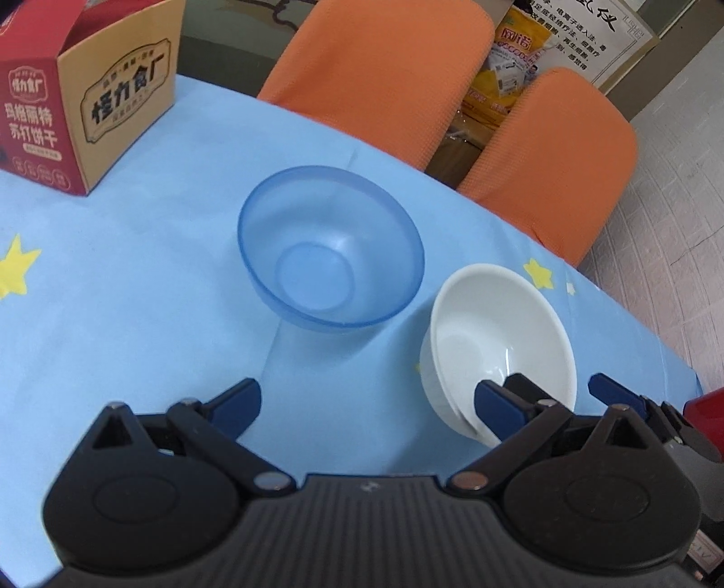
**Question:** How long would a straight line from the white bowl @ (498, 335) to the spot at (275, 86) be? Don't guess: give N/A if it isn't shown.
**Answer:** approximately 64.8 cm

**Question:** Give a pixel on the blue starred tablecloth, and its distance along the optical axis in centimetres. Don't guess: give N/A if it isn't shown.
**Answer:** (136, 290), 15.0 cm

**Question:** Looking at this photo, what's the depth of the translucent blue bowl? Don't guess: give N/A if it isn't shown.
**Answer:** approximately 21.4 cm

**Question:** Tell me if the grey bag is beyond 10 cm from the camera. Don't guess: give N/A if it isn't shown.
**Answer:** N/A

